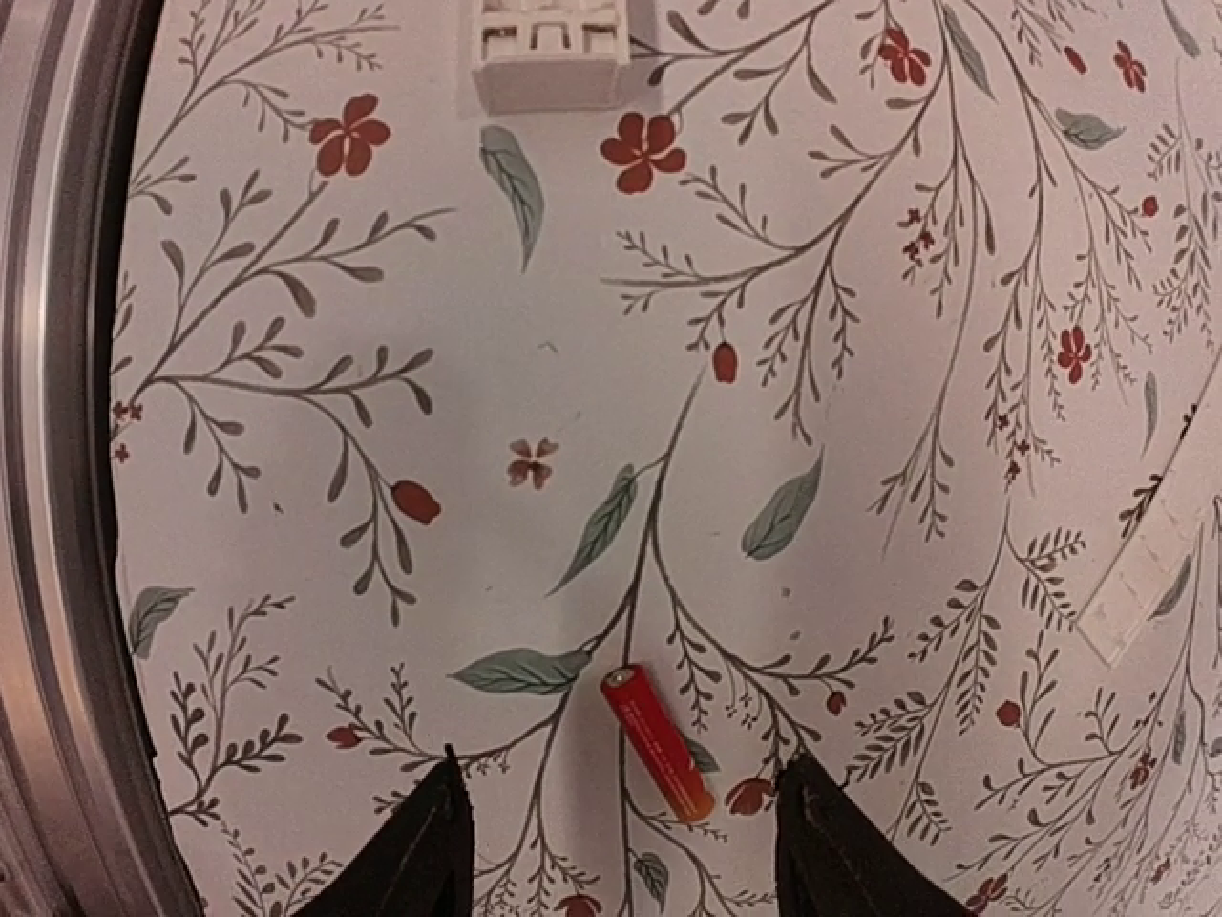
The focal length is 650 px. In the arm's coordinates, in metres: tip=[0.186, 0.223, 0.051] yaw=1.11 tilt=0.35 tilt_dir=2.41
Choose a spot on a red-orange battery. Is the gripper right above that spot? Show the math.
Red-orange battery: pixel (652, 730)
Spot straight below the gripper: (601, 674)
Gap right in the image ≈ 0.010 m
Gap up in the image ≈ -0.012 m
Image right, in the arm's axes = (cos(yaw), sin(yaw)) = (cos(1.11), sin(1.11)) = (0.445, 0.896)
Image up, in the arm's axes = (-sin(yaw), cos(yaw)) = (-0.896, 0.445)
Move = gap right × image right + gap up × image up = 0.010 × (0.445, 0.896) + (-0.012) × (-0.896, 0.445) = (0.015, 0.004) m
Target = tip + move = (0.186, 0.223) + (0.015, 0.004) = (0.201, 0.227) m
Length of the move = √(0.015² + 0.004²) = 0.016 m
Lined up (within 0.02 m)? 0.016 < 0.02, so yes
